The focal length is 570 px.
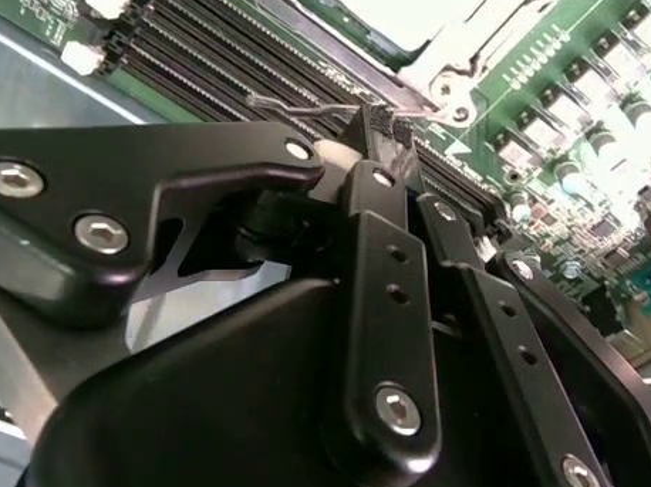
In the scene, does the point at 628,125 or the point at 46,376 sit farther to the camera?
the point at 628,125

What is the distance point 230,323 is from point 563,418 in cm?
5.1

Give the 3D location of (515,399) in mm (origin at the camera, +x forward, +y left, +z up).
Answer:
(82, -28, -23)

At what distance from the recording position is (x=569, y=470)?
0.240 ft

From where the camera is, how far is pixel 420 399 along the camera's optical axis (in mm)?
72

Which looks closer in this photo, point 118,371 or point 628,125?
point 118,371

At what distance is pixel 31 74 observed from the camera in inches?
6.93

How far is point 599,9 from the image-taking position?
0.163 metres

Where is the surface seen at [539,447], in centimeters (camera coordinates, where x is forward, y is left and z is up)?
(7.5, -2.9, -2.7)

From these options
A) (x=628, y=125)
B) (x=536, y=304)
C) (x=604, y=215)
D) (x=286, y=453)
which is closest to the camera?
(x=286, y=453)

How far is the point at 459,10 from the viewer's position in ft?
0.524

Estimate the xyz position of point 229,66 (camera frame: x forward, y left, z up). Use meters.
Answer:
(0.181, 0.031, 0.057)

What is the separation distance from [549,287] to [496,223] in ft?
0.243

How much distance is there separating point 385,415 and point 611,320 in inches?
7.29

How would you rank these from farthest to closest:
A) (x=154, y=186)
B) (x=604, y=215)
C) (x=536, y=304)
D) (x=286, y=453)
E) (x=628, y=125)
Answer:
(x=604, y=215), (x=628, y=125), (x=536, y=304), (x=154, y=186), (x=286, y=453)

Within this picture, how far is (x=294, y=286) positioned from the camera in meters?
0.093

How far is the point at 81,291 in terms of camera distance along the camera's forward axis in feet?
0.229

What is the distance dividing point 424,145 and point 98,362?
0.148m

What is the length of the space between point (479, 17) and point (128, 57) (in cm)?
10.9

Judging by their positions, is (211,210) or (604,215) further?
(604,215)

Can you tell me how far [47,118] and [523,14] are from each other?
0.470ft

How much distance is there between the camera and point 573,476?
0.239ft

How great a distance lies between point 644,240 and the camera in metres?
0.216
